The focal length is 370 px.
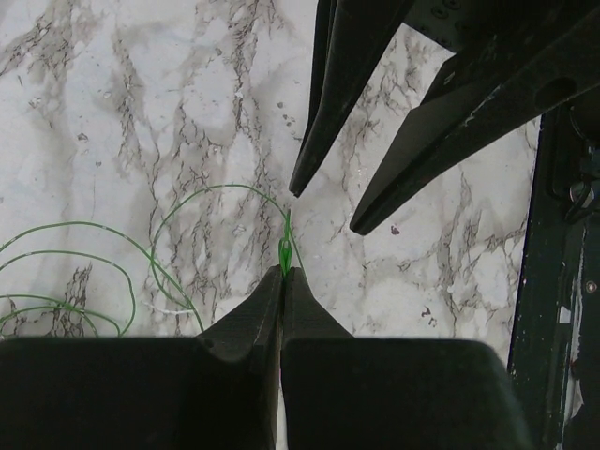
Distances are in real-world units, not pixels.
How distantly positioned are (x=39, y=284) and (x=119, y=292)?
5.6cm

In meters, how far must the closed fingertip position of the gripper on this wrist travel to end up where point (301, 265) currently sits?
0.167

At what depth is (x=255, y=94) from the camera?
0.331 metres

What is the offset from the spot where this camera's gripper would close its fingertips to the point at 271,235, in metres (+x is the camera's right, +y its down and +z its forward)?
(-0.020, -0.014, 0.166)

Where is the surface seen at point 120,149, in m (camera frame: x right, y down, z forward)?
(-0.149, -0.065, 0.298)

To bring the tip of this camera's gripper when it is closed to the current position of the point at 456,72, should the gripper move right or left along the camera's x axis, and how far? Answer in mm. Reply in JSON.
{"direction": "right", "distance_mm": 58}

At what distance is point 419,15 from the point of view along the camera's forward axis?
134mm

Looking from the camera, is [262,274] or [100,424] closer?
[100,424]

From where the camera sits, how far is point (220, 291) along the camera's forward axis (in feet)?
0.980

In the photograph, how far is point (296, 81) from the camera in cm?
34.2

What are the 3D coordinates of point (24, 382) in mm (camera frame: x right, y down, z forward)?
(-24, 13, 31)

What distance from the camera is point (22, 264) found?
0.271 metres

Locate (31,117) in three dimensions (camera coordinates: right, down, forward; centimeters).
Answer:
(-21.5, -8.9, 28.7)

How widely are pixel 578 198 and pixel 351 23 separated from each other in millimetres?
396

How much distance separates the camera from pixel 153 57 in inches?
12.43

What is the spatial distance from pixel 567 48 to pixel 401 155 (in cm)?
5.7

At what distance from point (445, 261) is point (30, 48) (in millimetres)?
401

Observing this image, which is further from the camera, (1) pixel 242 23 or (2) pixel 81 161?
(1) pixel 242 23

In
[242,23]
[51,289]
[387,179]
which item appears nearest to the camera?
[387,179]

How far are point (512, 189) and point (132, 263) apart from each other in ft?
1.202

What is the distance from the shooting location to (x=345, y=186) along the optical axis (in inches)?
13.23

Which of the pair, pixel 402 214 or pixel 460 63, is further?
pixel 402 214

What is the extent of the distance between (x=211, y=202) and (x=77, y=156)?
0.363ft

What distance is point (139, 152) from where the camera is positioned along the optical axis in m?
0.301

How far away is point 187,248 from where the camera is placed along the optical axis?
0.978 feet

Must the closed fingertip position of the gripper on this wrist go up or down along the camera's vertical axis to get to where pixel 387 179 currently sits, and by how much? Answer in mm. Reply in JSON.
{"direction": "up", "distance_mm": 37}

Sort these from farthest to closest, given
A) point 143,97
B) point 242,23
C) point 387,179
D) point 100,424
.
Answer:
1. point 242,23
2. point 143,97
3. point 387,179
4. point 100,424
